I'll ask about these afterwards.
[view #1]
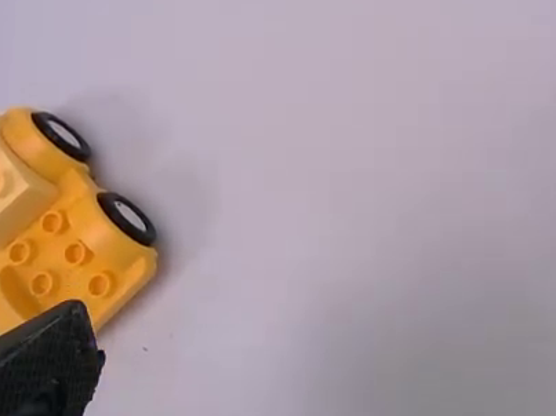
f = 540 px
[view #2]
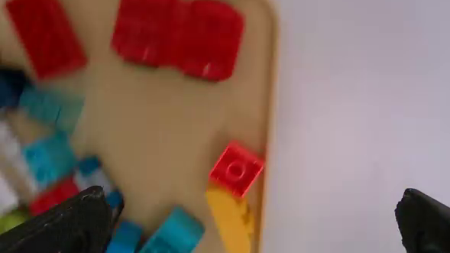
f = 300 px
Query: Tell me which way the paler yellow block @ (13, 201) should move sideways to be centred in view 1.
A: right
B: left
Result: A
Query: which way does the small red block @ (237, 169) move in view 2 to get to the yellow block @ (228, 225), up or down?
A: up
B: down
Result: B
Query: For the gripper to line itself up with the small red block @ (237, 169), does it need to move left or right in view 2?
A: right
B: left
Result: B
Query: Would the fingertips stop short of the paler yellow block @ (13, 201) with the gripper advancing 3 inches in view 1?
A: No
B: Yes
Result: B
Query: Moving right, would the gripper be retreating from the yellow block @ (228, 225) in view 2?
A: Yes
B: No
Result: A
